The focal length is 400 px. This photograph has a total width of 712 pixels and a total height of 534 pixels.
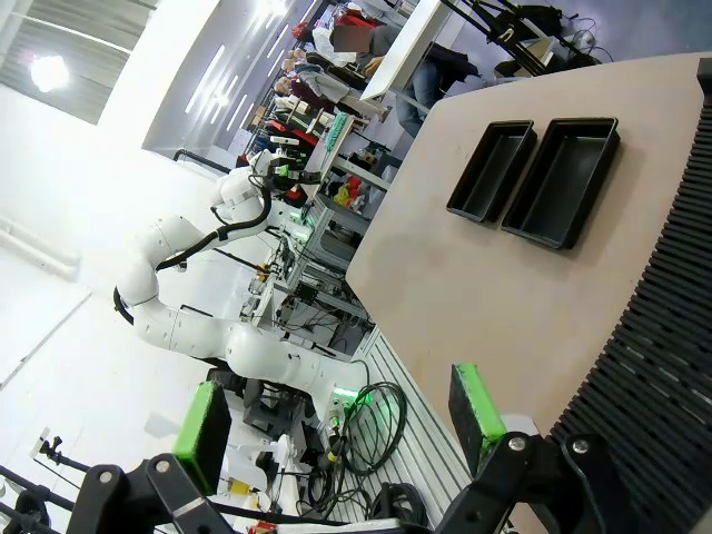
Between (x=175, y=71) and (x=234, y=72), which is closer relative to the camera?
(x=175, y=71)

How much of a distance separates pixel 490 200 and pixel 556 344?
11.12 inches

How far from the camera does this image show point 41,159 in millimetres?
3221

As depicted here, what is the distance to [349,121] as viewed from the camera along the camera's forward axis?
7.637 feet

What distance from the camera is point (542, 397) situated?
400mm

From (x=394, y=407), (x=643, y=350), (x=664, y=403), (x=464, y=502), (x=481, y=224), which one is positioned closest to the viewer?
(x=464, y=502)

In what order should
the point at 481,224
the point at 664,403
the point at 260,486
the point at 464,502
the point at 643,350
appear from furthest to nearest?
the point at 260,486 > the point at 481,224 > the point at 643,350 > the point at 664,403 > the point at 464,502

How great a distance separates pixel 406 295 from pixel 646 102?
1.818ft

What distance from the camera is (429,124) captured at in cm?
106.5

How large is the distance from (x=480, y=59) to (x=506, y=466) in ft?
11.424

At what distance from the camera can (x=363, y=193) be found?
418.4 centimetres

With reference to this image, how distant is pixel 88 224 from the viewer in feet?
11.685

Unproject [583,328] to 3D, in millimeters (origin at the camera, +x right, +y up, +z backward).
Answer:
(245, -58, -388)

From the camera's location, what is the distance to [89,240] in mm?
3610

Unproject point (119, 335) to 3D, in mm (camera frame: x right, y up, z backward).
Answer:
(-2305, -589, -3426)

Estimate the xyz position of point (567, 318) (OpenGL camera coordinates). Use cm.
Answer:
(24.0, -5.0, -41.4)

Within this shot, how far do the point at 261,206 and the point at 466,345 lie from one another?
0.727m

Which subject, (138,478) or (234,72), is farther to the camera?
(234,72)

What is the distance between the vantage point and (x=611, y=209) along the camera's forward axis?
1.333 feet

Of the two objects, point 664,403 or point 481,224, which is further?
point 481,224

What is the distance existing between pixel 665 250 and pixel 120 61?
14.585 ft

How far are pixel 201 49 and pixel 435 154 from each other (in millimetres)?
3816

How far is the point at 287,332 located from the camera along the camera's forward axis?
334.3 cm
